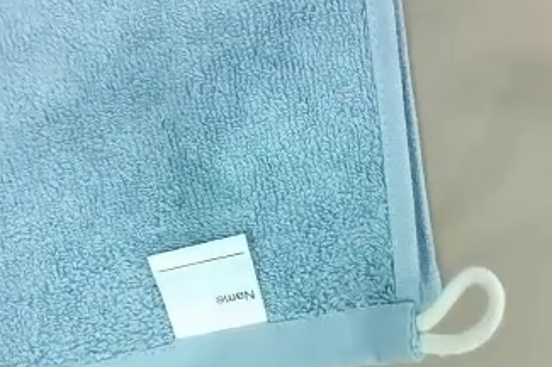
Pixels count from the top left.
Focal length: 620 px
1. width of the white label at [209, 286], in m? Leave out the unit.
0.031
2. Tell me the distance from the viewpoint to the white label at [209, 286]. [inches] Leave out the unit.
7.8
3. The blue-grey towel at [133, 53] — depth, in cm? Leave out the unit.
17.0
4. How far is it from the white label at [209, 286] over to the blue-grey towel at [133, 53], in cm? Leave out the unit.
7.8
